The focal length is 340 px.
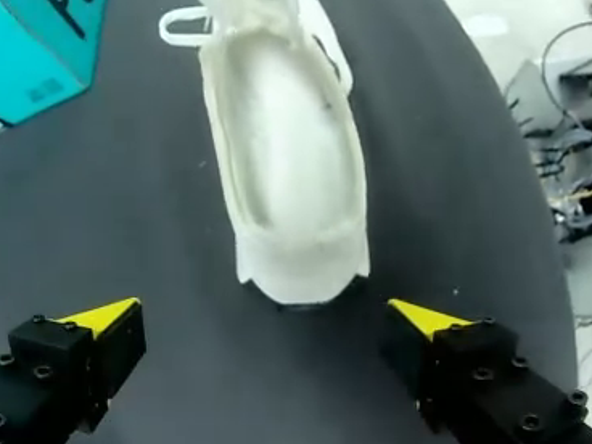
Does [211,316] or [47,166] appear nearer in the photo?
[211,316]

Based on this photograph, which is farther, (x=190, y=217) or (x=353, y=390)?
(x=190, y=217)

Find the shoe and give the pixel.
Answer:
[282, 119]

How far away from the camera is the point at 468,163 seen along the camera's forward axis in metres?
0.25

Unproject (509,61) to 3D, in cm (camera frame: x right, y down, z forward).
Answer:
(91.7, -62.5, 110.5)

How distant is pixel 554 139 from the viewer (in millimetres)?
783

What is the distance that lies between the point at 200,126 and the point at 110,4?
251 mm

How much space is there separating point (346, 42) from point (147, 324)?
0.30m

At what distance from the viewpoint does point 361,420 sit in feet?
0.72

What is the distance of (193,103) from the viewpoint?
276mm

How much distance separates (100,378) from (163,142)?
0.24 m

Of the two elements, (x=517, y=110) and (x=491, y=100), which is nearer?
(x=491, y=100)

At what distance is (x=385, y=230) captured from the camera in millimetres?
245

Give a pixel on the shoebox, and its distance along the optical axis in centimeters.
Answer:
(10,23), 16.6 centimeters

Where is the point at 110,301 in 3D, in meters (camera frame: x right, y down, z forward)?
(-0.151, 0.071, 0.246)

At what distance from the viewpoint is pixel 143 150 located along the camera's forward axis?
27.1 cm

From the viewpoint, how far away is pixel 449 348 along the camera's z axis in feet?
0.23

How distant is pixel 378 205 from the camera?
0.817ft

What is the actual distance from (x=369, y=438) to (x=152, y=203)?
254 mm
